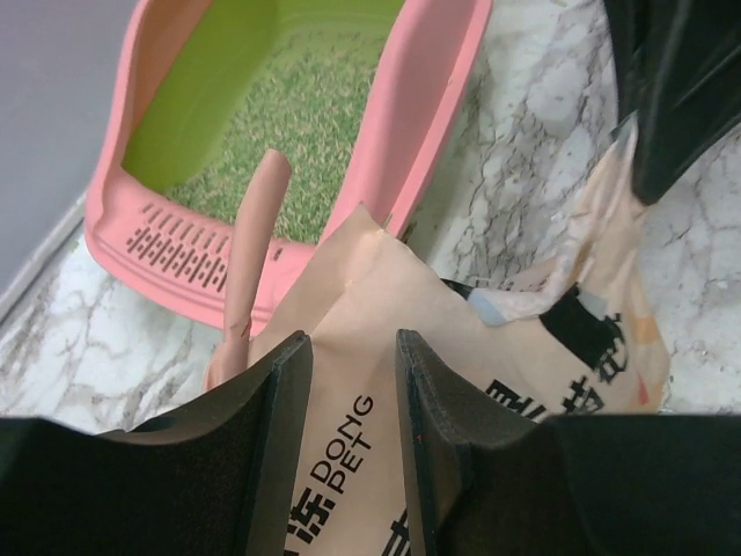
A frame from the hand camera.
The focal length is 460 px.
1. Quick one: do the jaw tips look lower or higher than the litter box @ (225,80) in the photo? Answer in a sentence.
The jaw tips are lower in the photo.
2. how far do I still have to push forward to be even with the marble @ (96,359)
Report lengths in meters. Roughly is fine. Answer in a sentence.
Along the tool axis, the marble @ (96,359) sits beyond the tool tip by 0.15m.
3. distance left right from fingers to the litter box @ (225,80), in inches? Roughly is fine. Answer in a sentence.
To line the gripper up with the litter box @ (225,80), it needs to move 6in left.
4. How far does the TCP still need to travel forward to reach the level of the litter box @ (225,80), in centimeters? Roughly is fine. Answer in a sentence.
Projected onto the approach axis, the distance from the fingertips to the litter box @ (225,80) comes to 39cm.
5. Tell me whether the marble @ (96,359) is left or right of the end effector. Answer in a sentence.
Aligning the TCP with the marble @ (96,359) requires a shift to the left.
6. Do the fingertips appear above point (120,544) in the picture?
Yes.
